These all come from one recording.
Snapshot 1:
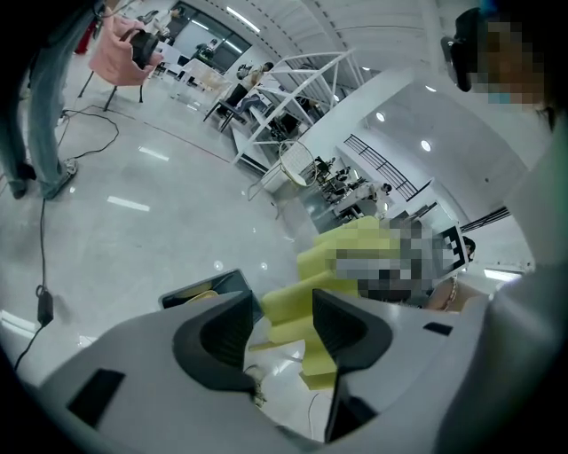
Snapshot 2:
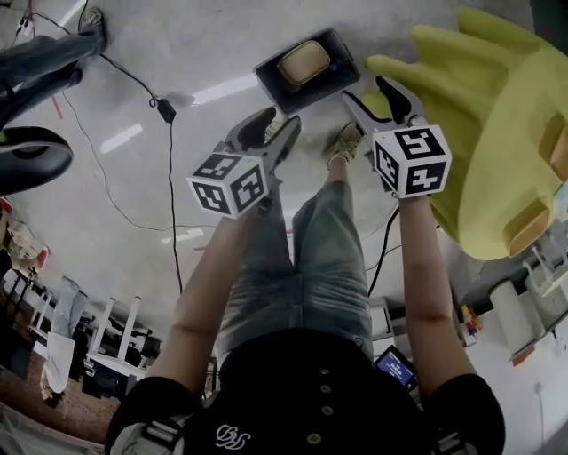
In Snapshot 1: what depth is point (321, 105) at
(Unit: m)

5.16 metres.

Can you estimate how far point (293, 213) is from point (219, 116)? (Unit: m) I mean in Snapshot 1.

2.94 metres.

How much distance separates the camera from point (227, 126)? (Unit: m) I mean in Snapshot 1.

2.25 metres.

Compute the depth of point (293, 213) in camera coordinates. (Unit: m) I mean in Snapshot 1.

1.56 metres.

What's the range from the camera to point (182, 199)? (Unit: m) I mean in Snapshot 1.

0.73 metres.

